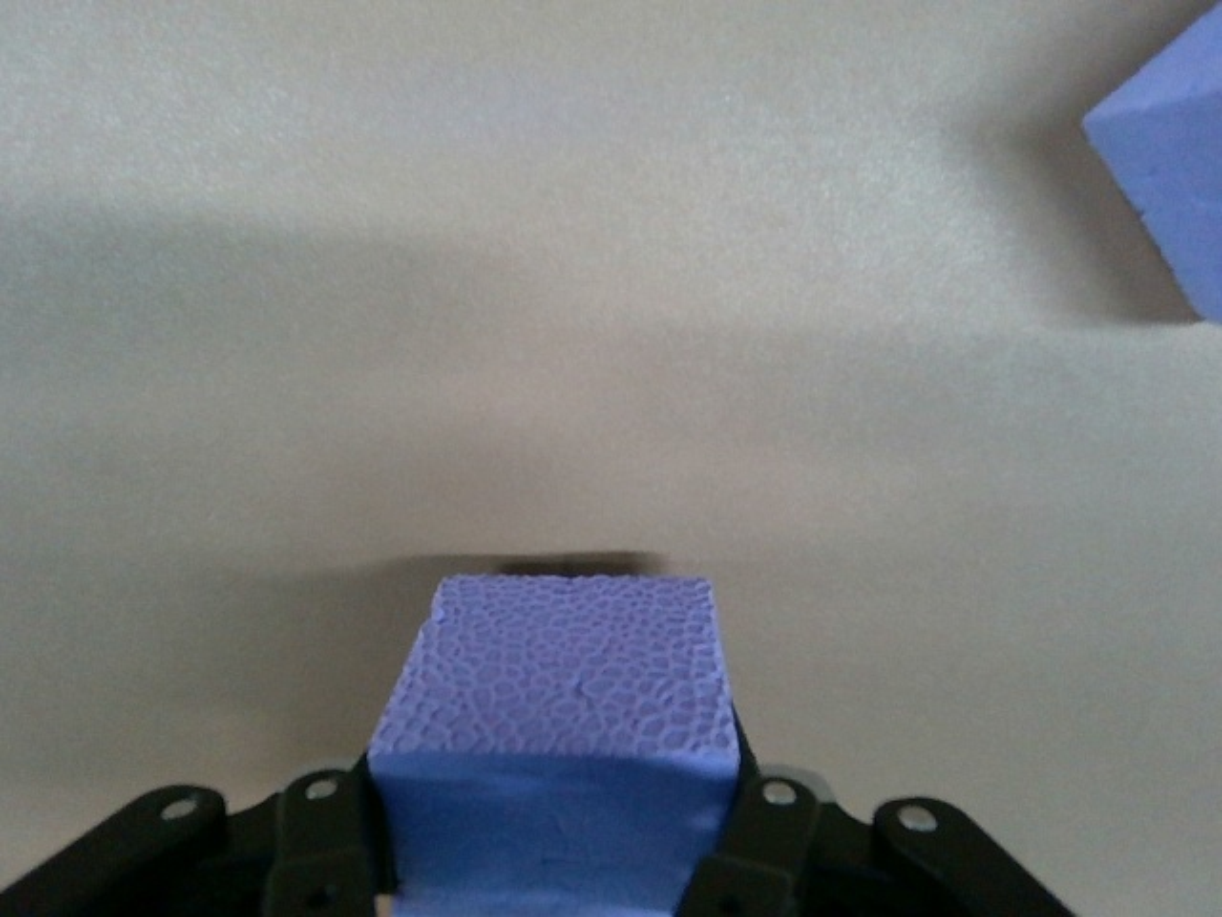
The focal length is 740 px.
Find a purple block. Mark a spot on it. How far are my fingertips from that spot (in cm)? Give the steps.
Where the fingertips would meet: at (570, 746), depth ≈ 16.4 cm
Purple block: at (554, 749), depth ≈ 11.5 cm
Forward = object depth - fingertip depth = 11.5 - 16.4 = -4.9 cm
Right of the fingertips ≈ 0.1 cm
Down from the fingertips ≈ -1.8 cm
Straight-line distance = sqrt(forward^2 + right^2 + down^2) = sqrt((-4.9)^2 + 0.1^2 + (-1.8)^2) = 5.2 cm
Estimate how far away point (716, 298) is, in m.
0.167
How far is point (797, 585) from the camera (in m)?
0.188
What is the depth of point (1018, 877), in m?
0.095
